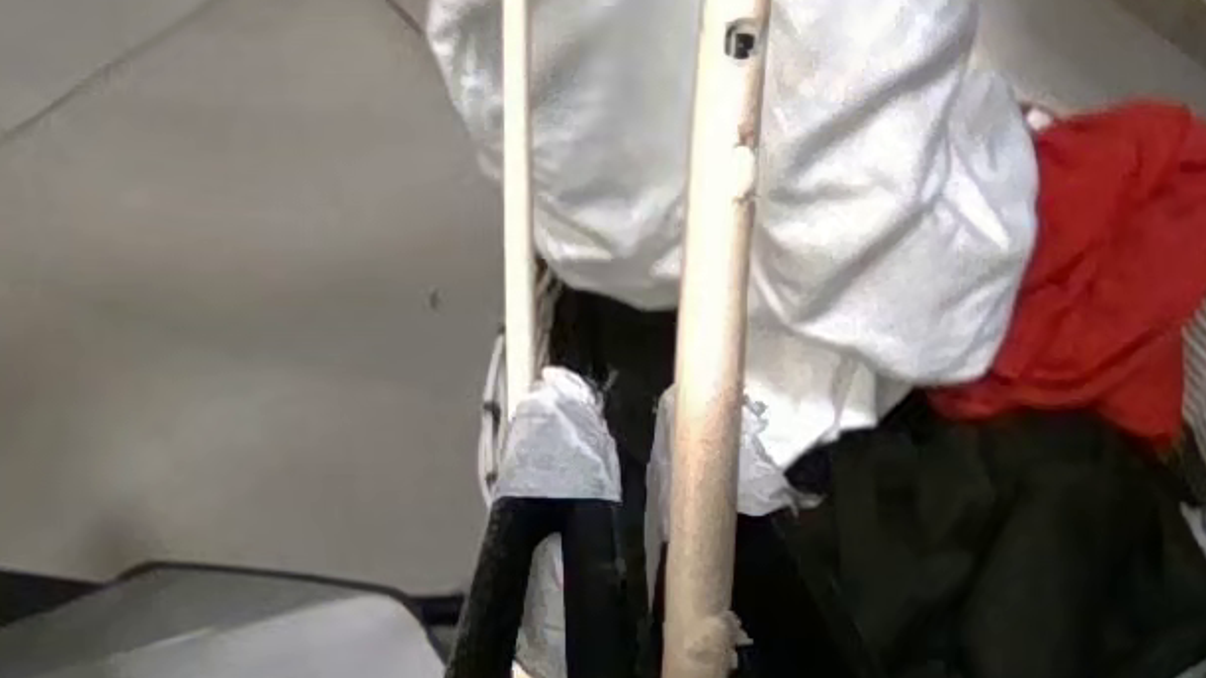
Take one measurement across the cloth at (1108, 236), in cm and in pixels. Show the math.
Physical size ≈ 14.1 cm
Edge pixels: (1056, 410), (1150, 101)
Size in the image = sqrt((1150 - 1056)^2 + (410 - 101)^2) = 323 px
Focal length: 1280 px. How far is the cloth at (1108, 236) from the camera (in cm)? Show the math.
Distance = focal length * physical size / size in the image = 1280 * 14.1 / 323 = 55.9 cm
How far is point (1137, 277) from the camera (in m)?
0.525
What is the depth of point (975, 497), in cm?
52.7
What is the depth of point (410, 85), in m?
1.020
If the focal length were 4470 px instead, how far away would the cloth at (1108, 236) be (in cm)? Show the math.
Distance = focal length * physical size / size in the image = 4470 * 14.1 / 323 = 195.1 cm
